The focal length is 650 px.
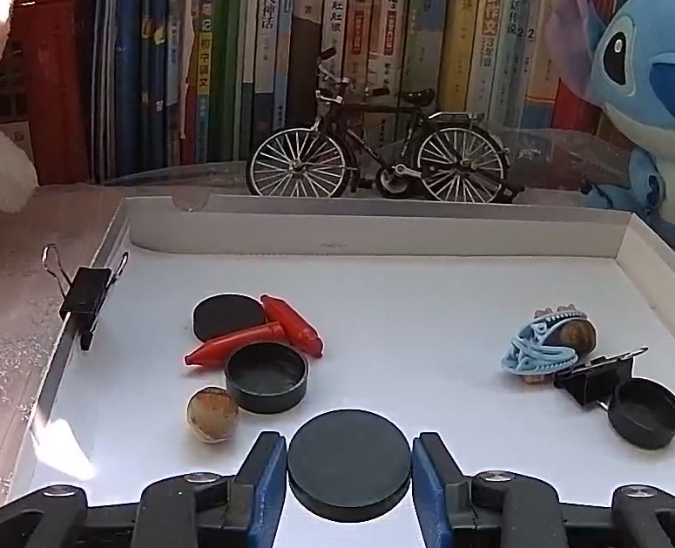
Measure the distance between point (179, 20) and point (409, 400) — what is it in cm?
27.8

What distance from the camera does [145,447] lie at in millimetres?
229

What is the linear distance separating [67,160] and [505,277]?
0.287 metres

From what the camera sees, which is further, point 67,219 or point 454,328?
point 67,219

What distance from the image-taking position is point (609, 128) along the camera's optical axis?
45.4 cm

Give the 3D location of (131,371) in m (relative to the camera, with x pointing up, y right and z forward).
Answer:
(-0.040, -0.087, 0.262)

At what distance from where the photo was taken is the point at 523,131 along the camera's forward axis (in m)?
0.457

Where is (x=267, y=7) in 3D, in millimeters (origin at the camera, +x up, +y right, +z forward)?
(181, -48, 415)

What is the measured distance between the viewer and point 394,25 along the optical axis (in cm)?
43.6

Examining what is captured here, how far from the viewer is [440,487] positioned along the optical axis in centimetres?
11.1

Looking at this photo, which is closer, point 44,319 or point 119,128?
point 44,319

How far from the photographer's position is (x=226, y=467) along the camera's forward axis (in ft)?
0.742

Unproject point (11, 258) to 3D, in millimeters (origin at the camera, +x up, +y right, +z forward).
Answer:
(10, -181, 331)

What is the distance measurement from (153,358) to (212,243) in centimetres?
9.6

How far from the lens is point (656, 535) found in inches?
3.02

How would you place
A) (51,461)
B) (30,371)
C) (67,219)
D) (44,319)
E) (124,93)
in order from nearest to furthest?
(51,461), (30,371), (44,319), (67,219), (124,93)

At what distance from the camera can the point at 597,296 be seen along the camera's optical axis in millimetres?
342

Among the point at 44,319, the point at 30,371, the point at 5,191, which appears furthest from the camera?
the point at 5,191

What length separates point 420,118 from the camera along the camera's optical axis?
17.44 inches

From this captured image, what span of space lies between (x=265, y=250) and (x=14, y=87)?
0.198m

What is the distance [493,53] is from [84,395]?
378mm

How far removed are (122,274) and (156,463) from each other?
12.7 cm

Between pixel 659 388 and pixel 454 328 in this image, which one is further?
pixel 454 328
